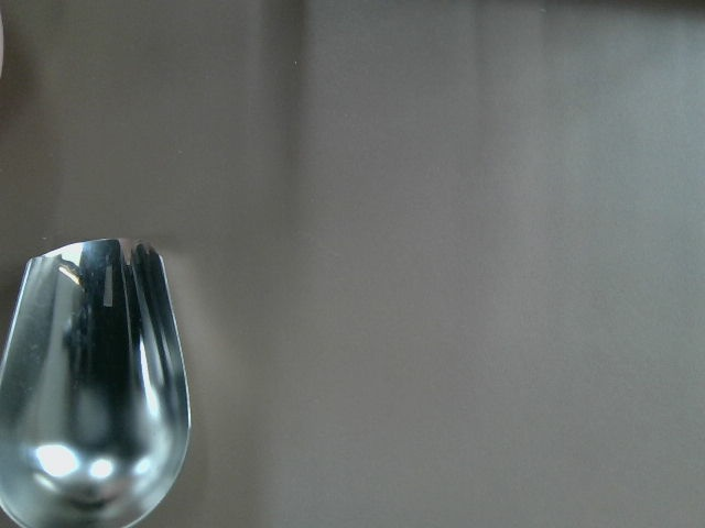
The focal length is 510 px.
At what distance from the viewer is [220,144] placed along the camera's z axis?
0.951 feet

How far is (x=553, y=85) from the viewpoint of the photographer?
29.9 centimetres

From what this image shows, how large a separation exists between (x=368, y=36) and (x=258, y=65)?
66mm

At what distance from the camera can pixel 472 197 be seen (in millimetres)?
296

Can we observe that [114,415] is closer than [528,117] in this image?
Yes

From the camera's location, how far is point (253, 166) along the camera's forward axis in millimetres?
290

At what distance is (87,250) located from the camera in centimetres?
27.2

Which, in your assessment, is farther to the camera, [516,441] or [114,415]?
[516,441]

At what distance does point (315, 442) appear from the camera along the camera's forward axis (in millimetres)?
288

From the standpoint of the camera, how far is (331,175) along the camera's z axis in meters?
0.292

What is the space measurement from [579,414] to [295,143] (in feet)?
0.745

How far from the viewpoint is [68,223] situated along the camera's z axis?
0.934 ft

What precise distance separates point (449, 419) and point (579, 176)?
0.528 feet

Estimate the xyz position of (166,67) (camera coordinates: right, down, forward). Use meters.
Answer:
(-0.106, -0.111, 0.289)

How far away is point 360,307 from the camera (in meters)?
0.291

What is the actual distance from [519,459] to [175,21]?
0.319 metres

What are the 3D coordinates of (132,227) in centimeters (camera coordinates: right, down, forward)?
(-12.4, -2.0, 28.6)

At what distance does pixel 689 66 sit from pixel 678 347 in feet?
0.550

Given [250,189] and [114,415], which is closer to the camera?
[114,415]

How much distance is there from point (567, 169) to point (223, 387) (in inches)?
9.26

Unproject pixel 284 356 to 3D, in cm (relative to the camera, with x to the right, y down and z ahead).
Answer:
(-3.9, 5.4, 28.9)
